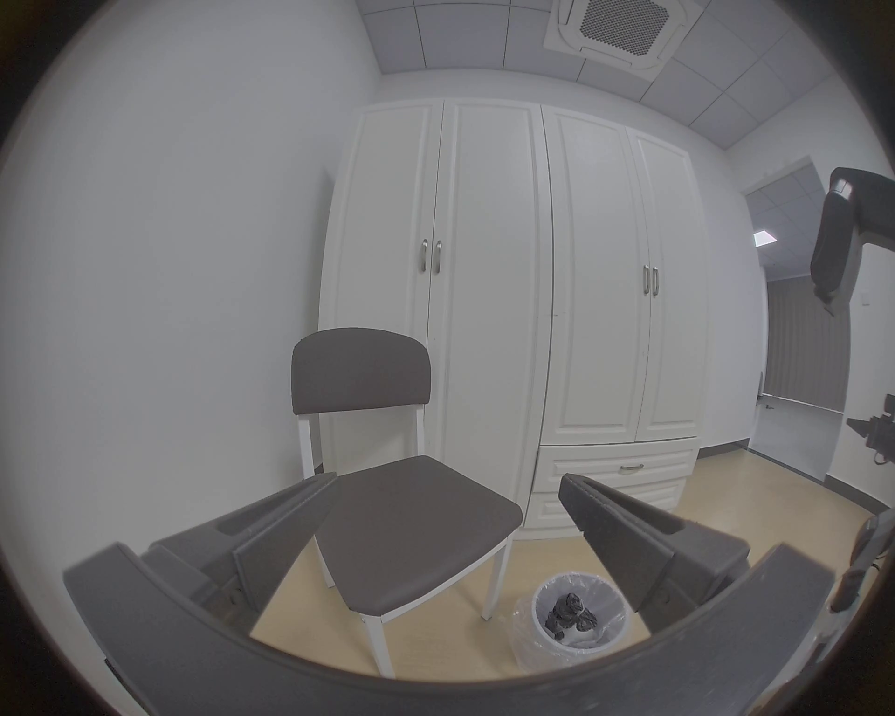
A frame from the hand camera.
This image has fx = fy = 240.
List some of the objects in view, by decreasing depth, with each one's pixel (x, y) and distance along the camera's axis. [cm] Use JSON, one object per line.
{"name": "white wardrobe", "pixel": [547, 263], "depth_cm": 72.6}
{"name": "dark brown chair", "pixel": [398, 534], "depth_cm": 37.0}

